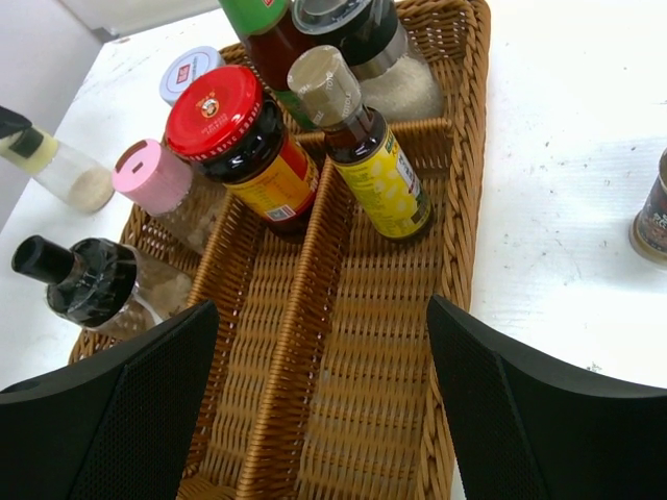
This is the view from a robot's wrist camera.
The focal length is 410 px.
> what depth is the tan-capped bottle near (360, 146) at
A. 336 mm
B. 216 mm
B
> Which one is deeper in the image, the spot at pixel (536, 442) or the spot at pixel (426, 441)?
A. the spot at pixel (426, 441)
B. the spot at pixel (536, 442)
A
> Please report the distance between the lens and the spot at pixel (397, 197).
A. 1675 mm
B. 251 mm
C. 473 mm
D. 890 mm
B
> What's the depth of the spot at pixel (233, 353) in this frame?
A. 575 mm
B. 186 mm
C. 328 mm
C
